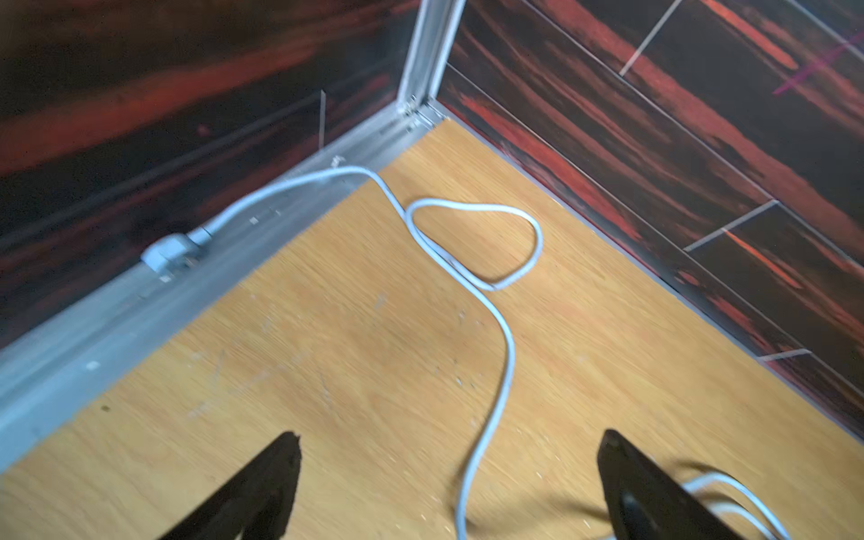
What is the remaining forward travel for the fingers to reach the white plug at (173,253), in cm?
approximately 17.6 cm
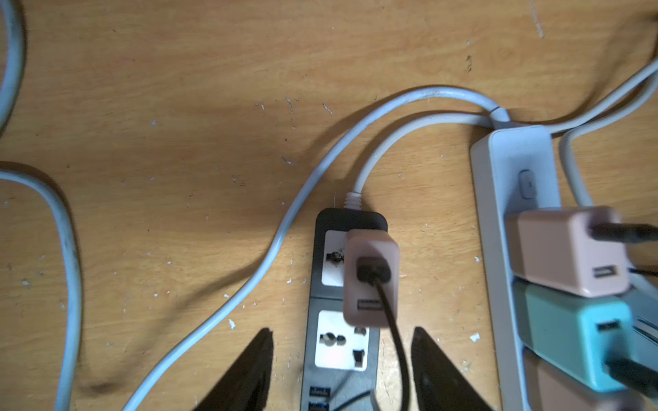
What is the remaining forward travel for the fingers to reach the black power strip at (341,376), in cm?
approximately 2.5 cm
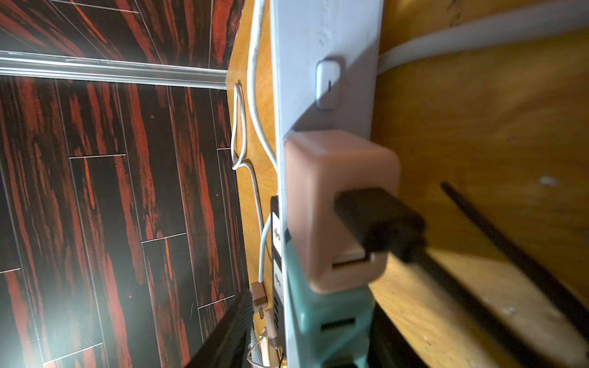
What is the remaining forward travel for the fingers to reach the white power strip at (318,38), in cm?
approximately 2.6 cm
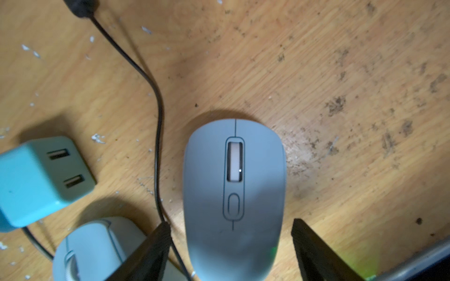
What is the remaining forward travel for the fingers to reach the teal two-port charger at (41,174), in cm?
approximately 0.9 cm
